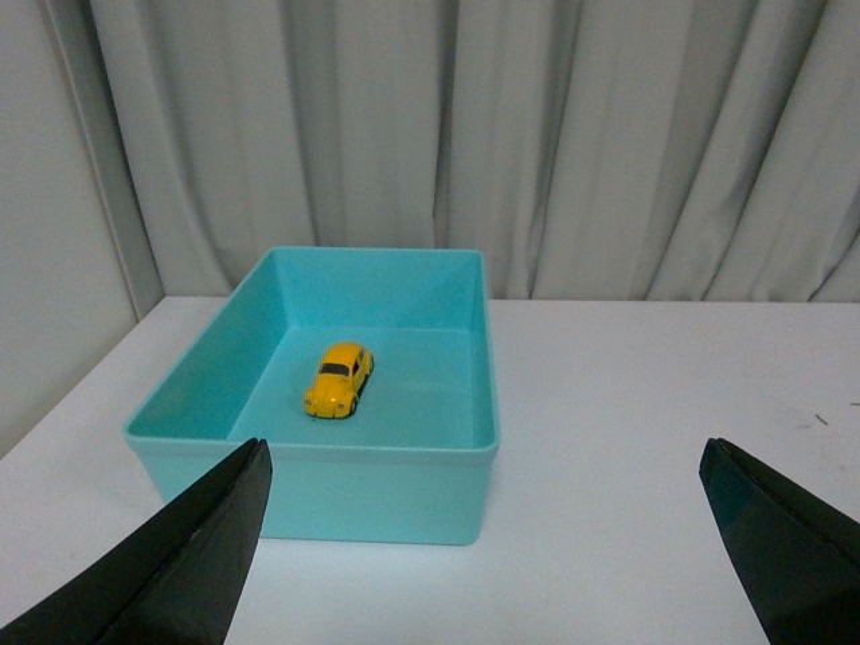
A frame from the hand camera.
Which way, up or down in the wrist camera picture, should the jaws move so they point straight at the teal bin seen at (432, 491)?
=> down
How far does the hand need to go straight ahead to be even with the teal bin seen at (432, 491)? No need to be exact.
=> 16 cm
